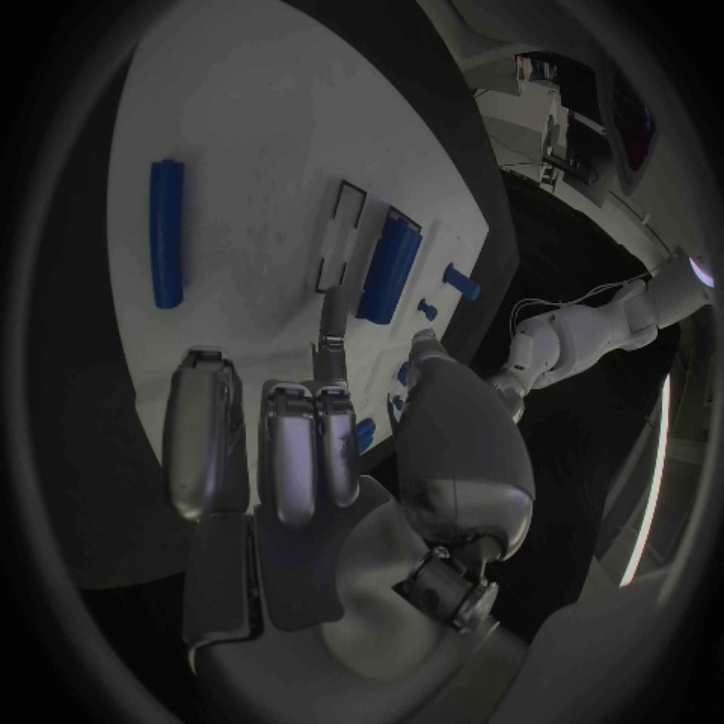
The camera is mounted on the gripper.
Compute the depth of the spot at pixel [248, 199] in camera coordinates. Answer in cm. Just the number.
8.1
which one closer to camera, the spot at pixel [385, 315] or the spot at pixel [222, 187]?
spot at pixel [222, 187]
The spot at pixel [355, 394] from the spot at pixel [248, 199], distance, in cm? Just the number.
19.3
Judging by depth only, is the spot at pixel [355, 394] nearer to the viewer than the spot at pixel [353, 287]? (Y/N)
N
depth of the spot at pixel [498, 228]
Answer in cm. Just the number.
28.7
Quick check: how far is the spot at pixel [353, 287] from the spot at pixel [222, 187], in cm? Just the number.
9.5
what depth is the spot at pixel [207, 210] at
Answer in cm. Just the number.
7.1
